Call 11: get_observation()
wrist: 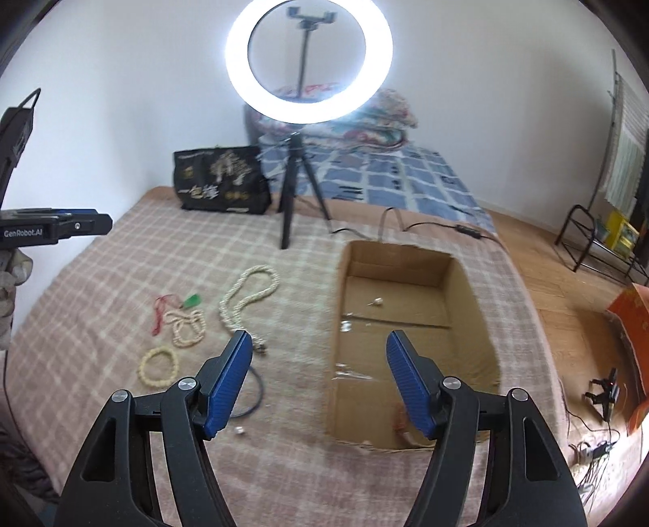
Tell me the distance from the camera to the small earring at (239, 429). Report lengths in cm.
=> 19.6
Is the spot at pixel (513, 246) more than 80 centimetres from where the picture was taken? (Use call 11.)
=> yes
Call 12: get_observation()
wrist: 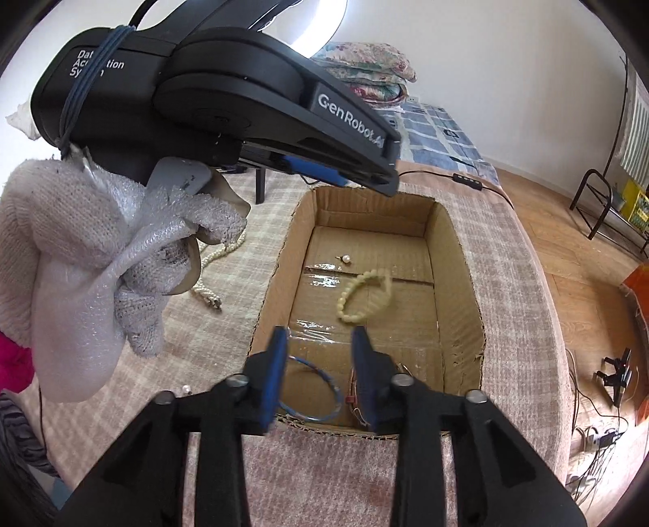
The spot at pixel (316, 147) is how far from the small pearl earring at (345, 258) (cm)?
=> 21.3
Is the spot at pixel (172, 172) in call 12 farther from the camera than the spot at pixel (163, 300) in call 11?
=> no
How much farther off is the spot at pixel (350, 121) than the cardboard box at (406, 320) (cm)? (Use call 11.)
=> 64.2
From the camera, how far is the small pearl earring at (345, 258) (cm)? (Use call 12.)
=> 28.5
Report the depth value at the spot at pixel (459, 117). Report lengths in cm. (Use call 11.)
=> 114.6
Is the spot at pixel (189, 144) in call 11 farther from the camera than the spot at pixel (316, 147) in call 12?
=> yes
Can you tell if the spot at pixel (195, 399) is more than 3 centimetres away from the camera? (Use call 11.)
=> yes
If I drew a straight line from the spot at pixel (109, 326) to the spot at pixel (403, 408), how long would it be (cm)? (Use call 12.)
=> 10.9
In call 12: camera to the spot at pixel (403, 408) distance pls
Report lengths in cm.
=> 6.9
